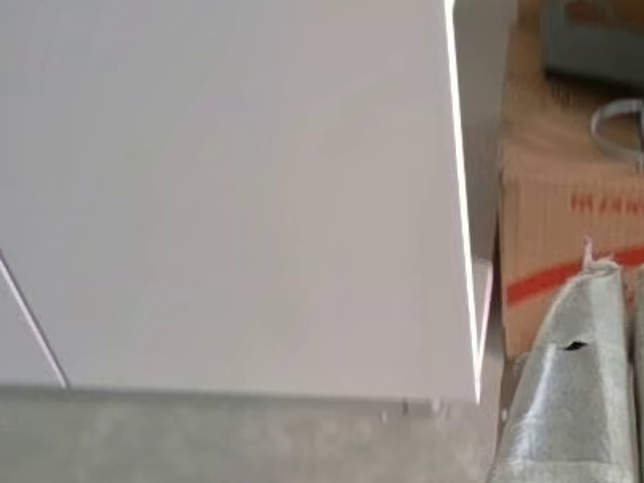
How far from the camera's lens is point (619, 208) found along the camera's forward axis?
854 millimetres

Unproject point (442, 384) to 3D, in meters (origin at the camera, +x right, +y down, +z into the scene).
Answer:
(0.102, 0.119, 0.845)

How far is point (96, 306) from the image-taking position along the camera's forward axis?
86.0 centimetres

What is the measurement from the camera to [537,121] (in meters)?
0.904

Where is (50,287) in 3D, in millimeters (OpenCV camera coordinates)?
(-202, 39, 851)

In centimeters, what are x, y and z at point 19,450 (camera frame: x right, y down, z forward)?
(-27.9, 20.2, 103.5)

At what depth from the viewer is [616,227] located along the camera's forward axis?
869 millimetres

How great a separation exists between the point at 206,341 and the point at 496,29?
17.59 inches

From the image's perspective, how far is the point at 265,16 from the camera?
2.095 feet

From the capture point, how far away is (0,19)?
0.685 meters

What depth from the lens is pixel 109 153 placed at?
0.742 m

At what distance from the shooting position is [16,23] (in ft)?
2.237

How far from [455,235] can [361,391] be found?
0.205 metres

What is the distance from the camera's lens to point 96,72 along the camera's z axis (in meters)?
0.695

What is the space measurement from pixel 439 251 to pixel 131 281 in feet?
0.799

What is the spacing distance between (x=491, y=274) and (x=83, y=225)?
40.3 cm

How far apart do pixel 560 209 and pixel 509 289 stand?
4.38 inches
